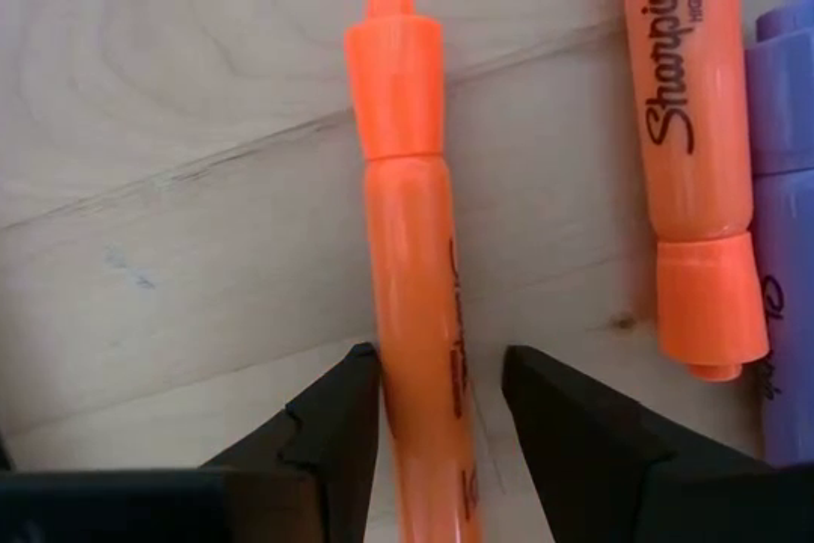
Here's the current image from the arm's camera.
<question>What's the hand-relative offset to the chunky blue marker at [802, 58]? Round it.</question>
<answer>5 centimeters to the right; 6 centimeters up; 1 centimeter back.</answer>
